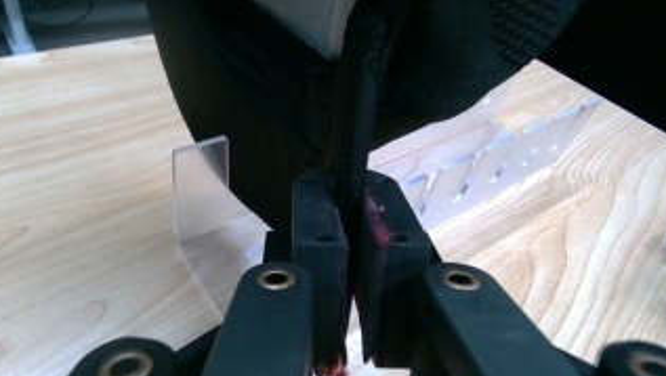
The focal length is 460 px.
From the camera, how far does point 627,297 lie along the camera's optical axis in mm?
294

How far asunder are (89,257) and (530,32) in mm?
221

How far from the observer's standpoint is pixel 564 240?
31.8 centimetres

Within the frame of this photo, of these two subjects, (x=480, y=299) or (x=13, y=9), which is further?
(x=13, y=9)

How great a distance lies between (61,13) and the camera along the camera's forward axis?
1589mm

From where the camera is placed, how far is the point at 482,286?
7.3 cm

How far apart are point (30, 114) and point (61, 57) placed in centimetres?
7.4

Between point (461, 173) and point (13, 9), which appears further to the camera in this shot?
point (13, 9)

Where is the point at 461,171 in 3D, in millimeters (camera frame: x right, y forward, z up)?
(69, 253, 9)

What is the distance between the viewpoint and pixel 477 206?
0.321 m

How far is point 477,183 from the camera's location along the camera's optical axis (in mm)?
288

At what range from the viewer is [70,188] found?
250mm

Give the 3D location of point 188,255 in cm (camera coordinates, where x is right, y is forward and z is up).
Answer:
(-7.7, 23.7, -3.6)

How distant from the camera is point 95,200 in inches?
9.77

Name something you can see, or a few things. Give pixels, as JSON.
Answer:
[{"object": "clear rack", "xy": [490, 156]}]

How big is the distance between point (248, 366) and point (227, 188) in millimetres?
185

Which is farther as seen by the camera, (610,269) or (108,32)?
(108,32)

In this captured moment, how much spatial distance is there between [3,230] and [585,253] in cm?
34.9
